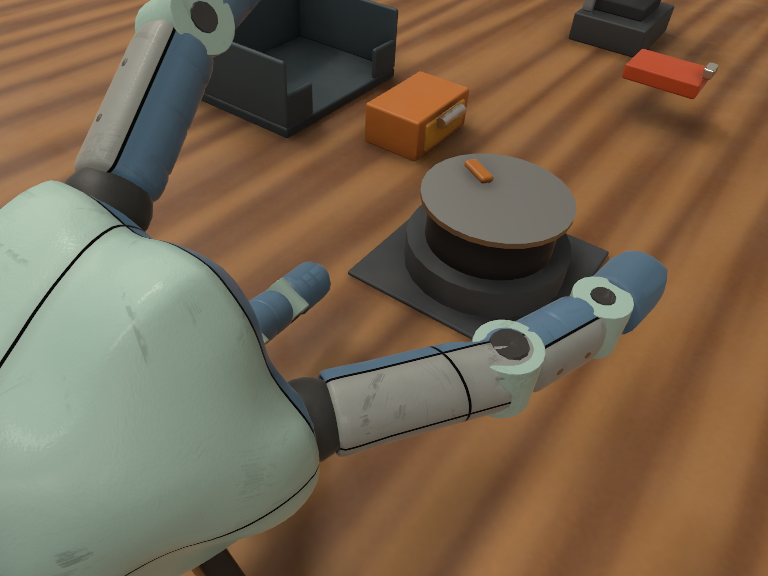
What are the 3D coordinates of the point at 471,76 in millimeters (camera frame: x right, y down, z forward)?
(75, -182, 529)

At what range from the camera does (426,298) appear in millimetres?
322

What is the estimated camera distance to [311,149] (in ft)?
1.406

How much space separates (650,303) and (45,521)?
0.149m

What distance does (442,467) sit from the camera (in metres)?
0.254

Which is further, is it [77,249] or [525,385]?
[525,385]

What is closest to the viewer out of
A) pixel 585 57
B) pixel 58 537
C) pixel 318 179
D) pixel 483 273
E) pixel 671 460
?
pixel 58 537

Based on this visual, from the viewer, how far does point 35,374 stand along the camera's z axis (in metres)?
0.103

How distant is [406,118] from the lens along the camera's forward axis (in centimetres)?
40.7

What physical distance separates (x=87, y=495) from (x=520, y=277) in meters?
0.245

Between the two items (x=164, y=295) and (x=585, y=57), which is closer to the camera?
(x=164, y=295)

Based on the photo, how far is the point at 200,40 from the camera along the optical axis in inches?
5.72

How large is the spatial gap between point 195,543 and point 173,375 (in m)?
0.036

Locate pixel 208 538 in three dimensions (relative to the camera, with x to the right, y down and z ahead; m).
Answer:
(-0.033, 0.048, 0.117)

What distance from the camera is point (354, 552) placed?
0.226m

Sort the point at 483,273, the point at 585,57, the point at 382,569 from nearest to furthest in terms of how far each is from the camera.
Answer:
the point at 382,569
the point at 483,273
the point at 585,57

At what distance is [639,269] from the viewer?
17.0cm

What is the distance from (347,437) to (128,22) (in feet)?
1.873

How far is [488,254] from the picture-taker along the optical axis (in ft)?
0.981

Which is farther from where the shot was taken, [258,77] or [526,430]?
[258,77]

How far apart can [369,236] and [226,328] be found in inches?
10.05

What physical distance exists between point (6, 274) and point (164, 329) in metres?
0.033

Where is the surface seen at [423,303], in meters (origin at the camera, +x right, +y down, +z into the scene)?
(0.021, 0.008, 0.319)
